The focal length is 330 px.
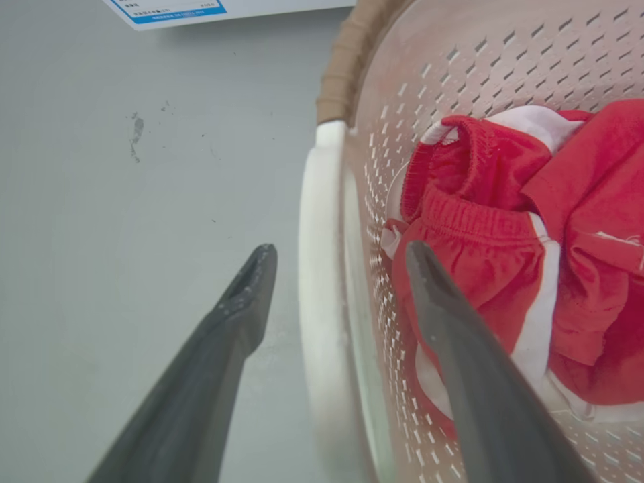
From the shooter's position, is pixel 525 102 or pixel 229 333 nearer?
pixel 229 333

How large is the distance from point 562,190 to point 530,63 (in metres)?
0.071

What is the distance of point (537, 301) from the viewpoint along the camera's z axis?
15.9 cm

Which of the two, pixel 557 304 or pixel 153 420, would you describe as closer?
pixel 153 420

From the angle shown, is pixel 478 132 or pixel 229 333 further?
pixel 478 132

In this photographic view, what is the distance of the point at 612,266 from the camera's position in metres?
0.157

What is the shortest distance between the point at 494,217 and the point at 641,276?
0.297 feet

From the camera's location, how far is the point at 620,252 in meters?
0.155

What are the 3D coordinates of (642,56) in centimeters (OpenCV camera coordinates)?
(17.5, -10.1, 15.3)

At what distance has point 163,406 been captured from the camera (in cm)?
6.5

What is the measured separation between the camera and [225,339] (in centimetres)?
7.9

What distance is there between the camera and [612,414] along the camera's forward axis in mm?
183

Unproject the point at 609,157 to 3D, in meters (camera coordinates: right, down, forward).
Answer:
(0.162, -0.047, 0.167)

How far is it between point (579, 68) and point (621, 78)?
0.030m

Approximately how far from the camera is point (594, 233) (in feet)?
0.522

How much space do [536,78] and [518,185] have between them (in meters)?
0.062

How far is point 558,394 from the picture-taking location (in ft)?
0.628

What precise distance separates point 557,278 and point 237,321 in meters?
0.166

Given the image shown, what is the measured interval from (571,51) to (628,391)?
195mm

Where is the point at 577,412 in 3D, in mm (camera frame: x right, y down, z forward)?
(159, 107, 189)

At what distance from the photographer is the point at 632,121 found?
162 millimetres
